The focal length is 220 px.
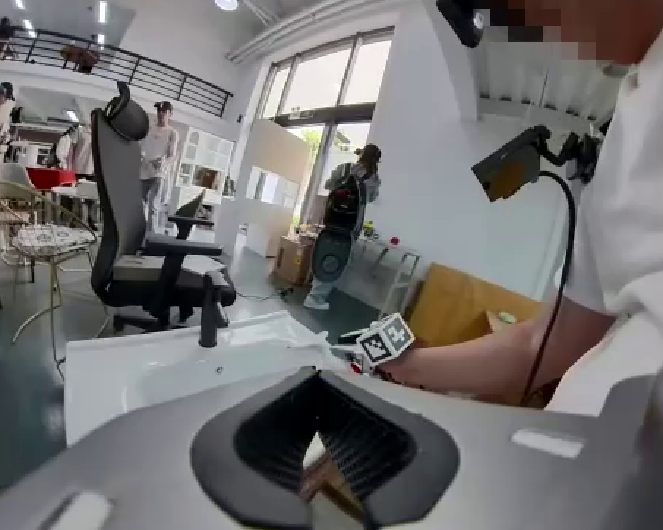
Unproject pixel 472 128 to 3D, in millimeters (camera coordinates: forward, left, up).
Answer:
(2053, -1621, 1542)

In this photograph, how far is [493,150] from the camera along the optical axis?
6.400ft

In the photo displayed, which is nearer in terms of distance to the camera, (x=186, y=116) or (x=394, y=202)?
(x=394, y=202)

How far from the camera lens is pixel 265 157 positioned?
2.739m

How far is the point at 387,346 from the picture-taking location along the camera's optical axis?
390mm

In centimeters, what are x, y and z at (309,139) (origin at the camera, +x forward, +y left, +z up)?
(386.3, 39.6, 240.6)

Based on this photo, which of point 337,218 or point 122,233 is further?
point 337,218

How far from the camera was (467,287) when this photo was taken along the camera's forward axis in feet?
6.852

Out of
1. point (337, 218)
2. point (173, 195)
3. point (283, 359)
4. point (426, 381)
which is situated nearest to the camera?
point (426, 381)

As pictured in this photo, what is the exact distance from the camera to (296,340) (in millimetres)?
617

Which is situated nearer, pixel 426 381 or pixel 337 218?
pixel 426 381

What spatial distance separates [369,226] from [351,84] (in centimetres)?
284.1

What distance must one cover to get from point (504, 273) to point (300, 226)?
2.831 m

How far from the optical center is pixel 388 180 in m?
2.640

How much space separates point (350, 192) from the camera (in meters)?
1.752

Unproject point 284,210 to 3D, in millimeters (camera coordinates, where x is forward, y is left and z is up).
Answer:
(3399, 743, 882)

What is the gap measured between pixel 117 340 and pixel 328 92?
15.592 ft

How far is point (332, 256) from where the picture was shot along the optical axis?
1856mm

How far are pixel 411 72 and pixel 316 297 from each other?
10.540 feet

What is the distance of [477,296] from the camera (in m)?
2.031

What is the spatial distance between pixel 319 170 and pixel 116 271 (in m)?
3.518

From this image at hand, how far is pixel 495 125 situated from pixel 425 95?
955 millimetres

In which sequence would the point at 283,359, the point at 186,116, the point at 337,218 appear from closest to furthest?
the point at 283,359 → the point at 337,218 → the point at 186,116
